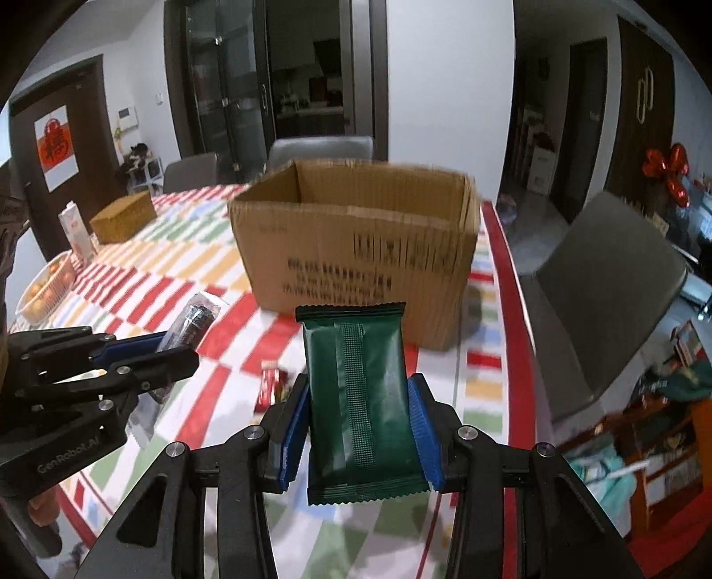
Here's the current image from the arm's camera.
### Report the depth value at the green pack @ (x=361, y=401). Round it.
0.11 m

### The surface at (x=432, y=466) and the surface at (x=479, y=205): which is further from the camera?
the surface at (x=479, y=205)

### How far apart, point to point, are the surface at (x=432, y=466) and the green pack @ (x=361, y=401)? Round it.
0.04 m

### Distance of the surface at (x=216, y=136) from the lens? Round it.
1.50 m

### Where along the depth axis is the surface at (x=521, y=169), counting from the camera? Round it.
2.89 m

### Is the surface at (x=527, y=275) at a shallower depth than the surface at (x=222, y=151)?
yes

